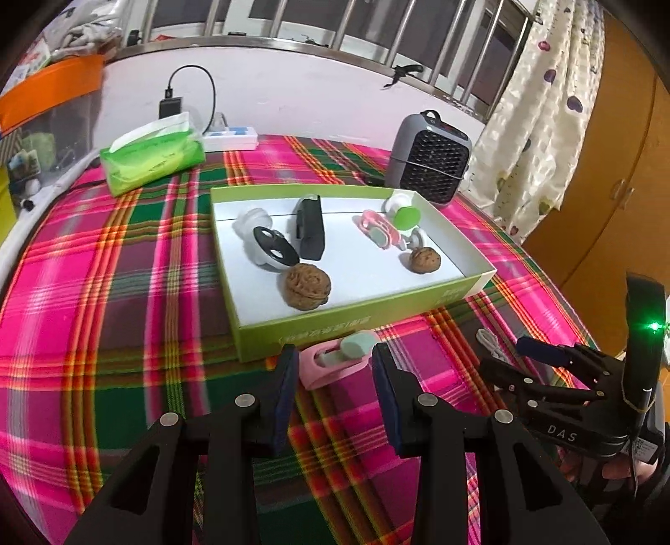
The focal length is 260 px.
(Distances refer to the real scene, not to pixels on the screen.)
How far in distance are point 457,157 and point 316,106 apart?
0.351 m

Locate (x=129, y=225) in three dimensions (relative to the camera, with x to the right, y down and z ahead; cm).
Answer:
(-19.6, -5.7, 18.4)

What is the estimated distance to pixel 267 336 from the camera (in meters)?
0.125

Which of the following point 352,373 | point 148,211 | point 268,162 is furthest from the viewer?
point 268,162

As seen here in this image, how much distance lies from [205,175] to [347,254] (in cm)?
21.4

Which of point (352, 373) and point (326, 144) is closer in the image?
point (352, 373)

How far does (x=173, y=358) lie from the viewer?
0.410 feet

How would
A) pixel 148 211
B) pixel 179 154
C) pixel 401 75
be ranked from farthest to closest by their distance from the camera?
pixel 401 75 → pixel 179 154 → pixel 148 211

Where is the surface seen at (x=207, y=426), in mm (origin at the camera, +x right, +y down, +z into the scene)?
(-41, 45, 66)

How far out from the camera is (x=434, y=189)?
0.331m

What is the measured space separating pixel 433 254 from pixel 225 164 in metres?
0.294

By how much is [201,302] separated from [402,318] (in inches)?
5.70

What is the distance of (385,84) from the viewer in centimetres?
46.7

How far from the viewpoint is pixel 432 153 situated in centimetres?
29.7

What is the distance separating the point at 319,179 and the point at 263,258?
0.209 m

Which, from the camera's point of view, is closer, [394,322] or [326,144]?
[394,322]

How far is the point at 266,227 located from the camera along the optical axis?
7.83 inches

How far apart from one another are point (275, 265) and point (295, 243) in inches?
2.03

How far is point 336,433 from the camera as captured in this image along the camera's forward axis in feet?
0.405

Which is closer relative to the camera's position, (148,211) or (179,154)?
(148,211)

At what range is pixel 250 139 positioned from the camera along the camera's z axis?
0.360m

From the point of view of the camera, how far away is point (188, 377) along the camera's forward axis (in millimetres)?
121

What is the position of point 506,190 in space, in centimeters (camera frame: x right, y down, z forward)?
(57.1, -31.5, 67.7)
